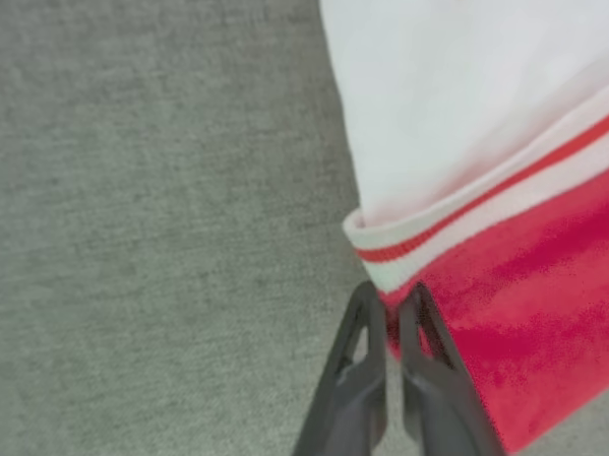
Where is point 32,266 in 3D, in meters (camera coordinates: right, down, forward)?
(-0.052, 0.007, 0.108)

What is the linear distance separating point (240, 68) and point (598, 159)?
7.2 centimetres

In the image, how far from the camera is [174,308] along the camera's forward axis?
11.0 centimetres

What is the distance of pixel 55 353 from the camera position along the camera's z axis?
0.373 feet

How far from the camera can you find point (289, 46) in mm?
94

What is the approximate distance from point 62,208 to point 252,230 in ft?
0.12

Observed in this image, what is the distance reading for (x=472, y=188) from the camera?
94mm

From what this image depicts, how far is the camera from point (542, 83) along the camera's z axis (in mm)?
88

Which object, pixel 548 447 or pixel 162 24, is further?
pixel 548 447

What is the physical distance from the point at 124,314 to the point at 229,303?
0.02 metres

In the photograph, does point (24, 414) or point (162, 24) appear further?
point (24, 414)

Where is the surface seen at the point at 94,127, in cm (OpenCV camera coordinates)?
(-3.8, -1.9, 9.9)

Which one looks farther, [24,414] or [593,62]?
[24,414]

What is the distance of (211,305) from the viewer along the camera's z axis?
0.11m

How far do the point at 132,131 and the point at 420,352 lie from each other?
0.07 metres

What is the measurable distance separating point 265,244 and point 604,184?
7.2cm

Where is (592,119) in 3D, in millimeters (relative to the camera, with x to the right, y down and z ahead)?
(56, -22, 90)

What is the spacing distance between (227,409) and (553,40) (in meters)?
0.10

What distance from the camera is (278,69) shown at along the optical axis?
9.5cm

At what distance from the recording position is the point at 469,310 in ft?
0.34

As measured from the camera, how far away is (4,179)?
0.10 m
